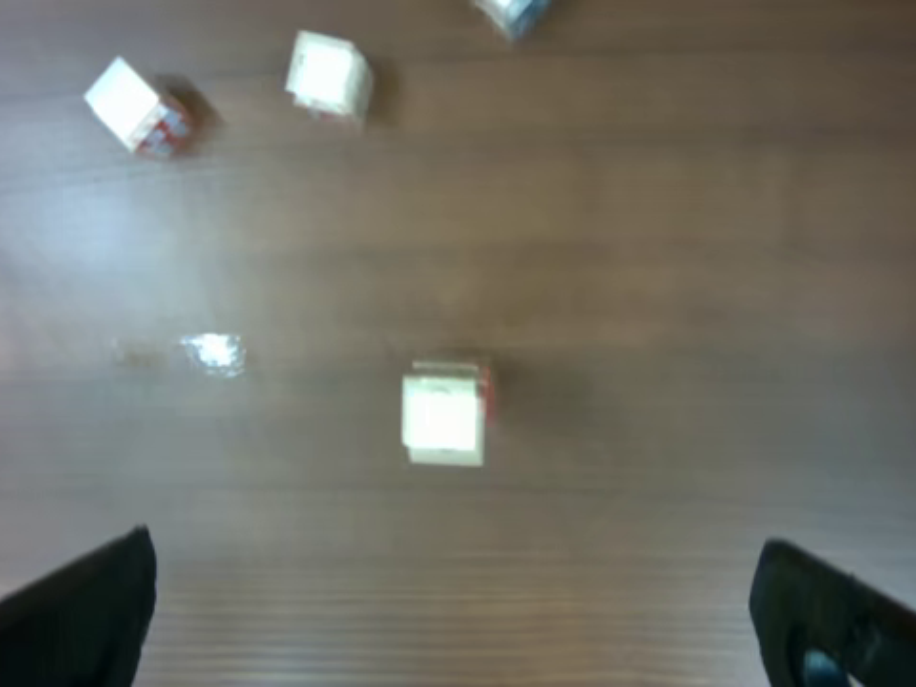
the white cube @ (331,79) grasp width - 1.7 inches.
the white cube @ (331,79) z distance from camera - 12.1 inches.
